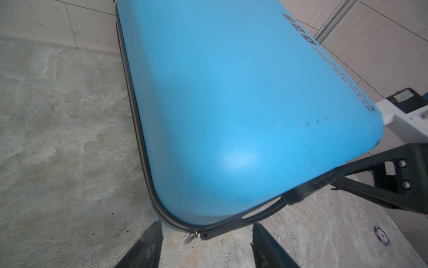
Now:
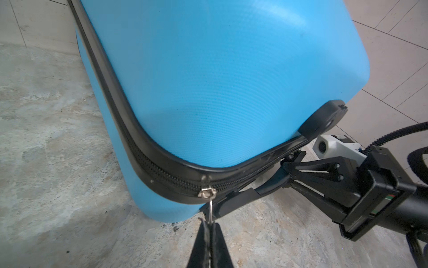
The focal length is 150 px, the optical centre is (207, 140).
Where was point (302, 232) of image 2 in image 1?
[280, 229]
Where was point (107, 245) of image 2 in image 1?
[134, 214]
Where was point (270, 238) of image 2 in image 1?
hidden
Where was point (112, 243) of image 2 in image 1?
[138, 213]
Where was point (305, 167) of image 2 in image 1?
moved
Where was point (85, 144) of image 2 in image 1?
[122, 140]
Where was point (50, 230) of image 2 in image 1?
[102, 199]
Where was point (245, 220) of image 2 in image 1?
hidden
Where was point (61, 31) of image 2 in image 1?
[103, 34]
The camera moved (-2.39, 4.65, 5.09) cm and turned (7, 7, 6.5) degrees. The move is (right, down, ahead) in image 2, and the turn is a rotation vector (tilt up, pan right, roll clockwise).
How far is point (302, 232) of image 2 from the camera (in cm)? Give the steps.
Same point in image 1: (280, 229)
Lens distortion: small, but non-square pixels can throw off triangulation
Depth ~ 23.5 cm
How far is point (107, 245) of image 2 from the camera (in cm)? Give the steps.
Same point in image 1: (134, 214)
Lens distortion: small, but non-square pixels can throw off triangulation
Depth ~ 14.1 cm
